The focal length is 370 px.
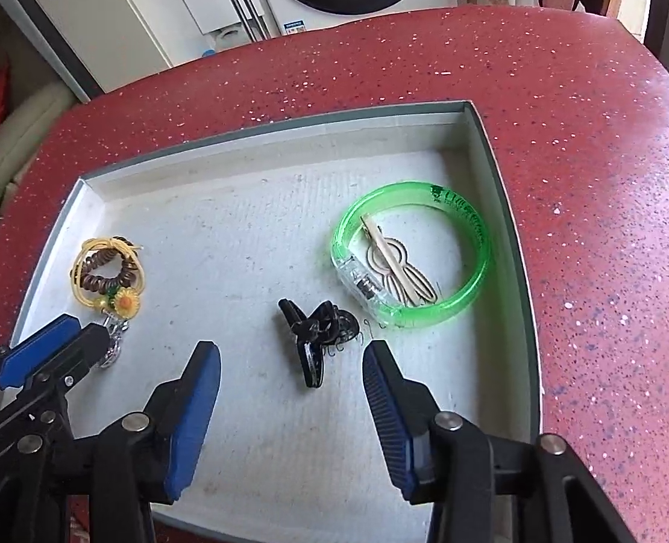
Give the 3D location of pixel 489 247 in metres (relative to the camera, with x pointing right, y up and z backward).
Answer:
(0.070, 0.010, -0.156)

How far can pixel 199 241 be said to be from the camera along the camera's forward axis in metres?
0.22

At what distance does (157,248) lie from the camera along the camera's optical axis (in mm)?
223

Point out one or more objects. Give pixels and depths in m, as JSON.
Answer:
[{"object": "beige hairpin", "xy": [399, 269], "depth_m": 0.175}, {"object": "red speckled counter", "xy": [601, 209], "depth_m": 0.169}]

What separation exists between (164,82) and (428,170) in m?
0.33

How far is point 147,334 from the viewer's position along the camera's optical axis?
0.19 metres

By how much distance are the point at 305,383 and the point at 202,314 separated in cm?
7.1

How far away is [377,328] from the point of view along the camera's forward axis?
0.17m

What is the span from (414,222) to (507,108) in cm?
12.0

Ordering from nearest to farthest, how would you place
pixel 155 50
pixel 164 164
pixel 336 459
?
pixel 336 459 → pixel 164 164 → pixel 155 50

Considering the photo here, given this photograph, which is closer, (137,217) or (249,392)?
(249,392)

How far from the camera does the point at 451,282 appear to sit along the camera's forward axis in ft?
0.55

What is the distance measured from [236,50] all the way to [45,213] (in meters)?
0.27

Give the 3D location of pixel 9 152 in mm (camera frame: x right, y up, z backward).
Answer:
(-868, 320, -672)

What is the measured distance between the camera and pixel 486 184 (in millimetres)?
167

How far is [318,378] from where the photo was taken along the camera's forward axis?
153mm

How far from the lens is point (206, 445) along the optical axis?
15.6 cm

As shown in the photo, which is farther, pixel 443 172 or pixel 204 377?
pixel 443 172
